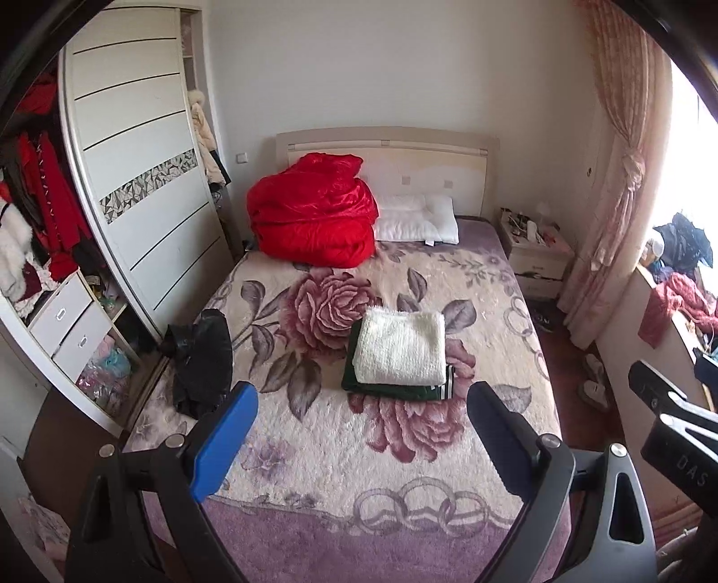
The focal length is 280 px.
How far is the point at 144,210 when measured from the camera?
1.135m

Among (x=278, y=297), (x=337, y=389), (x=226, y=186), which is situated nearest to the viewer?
(x=337, y=389)

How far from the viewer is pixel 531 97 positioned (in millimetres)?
1177

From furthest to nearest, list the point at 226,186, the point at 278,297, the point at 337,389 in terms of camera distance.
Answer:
1. the point at 226,186
2. the point at 278,297
3. the point at 337,389

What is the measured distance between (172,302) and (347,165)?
1.331 metres

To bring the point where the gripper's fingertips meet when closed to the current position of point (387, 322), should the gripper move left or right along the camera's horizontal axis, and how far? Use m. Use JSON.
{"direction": "right", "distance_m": 0.097}

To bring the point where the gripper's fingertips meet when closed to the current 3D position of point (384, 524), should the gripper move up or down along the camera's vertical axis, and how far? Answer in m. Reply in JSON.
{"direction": "down", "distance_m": 0.553}

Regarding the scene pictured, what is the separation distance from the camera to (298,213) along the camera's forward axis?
127.4 centimetres

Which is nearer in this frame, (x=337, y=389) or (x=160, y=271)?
(x=337, y=389)

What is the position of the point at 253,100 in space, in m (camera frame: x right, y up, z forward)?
(-0.737, 1.444, 1.486)

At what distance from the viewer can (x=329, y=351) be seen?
102.3 cm

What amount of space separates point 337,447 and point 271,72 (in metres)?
2.153

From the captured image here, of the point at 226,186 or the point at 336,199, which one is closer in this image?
the point at 336,199

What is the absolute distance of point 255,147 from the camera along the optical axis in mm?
1727

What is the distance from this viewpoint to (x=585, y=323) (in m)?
1.378

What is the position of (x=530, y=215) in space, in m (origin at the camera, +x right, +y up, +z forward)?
(1.273, 0.660, 1.710)

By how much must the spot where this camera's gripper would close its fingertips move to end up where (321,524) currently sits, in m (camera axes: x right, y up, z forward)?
(-0.097, -0.554, 0.443)

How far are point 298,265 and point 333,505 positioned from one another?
3.675 feet

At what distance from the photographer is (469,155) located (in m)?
1.501

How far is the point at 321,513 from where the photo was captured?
1.953 feet

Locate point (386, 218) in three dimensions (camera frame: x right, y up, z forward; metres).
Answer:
(0.171, 0.513, 1.610)

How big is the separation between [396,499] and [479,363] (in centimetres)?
56.8

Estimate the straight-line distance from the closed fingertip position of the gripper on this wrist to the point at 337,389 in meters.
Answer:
0.812

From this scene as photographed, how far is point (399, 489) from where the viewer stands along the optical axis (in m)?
0.650

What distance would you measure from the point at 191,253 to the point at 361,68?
163.3 cm

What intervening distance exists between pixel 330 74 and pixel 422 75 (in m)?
0.585

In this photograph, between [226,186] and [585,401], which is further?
[226,186]
